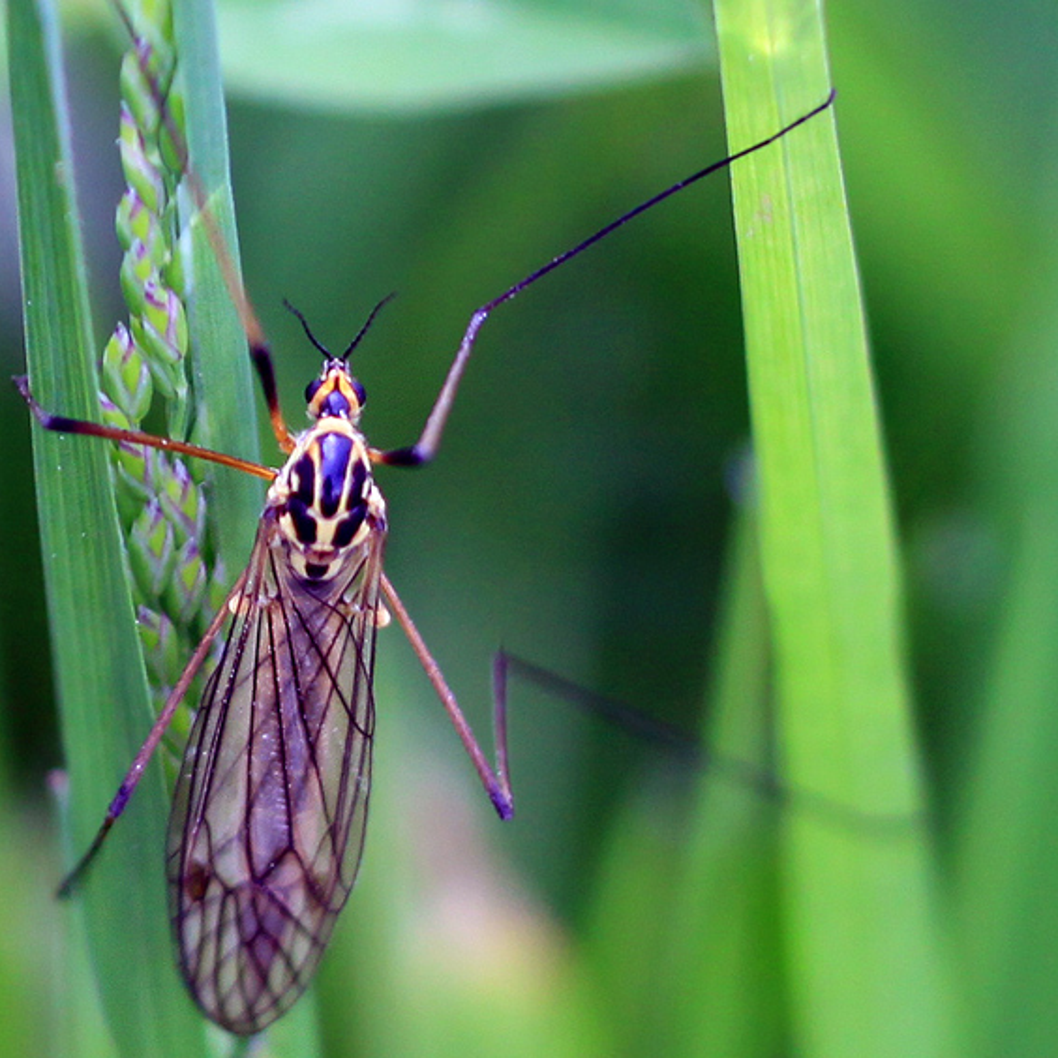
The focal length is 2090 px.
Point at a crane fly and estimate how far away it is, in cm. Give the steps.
Position in the image: (301, 676)
Edge pixels: (211, 1013), (376, 308)
Size in the image = sqrt((376 - 211)^2 + (1013 - 308)^2) = 724 px
Real size: about 1.9 cm
Depth = focal length * real size / size in the image = 2090 * 1.9 / 724 = 5.5 cm
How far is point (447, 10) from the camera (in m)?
0.065
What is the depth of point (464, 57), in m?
0.064
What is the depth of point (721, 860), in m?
0.061
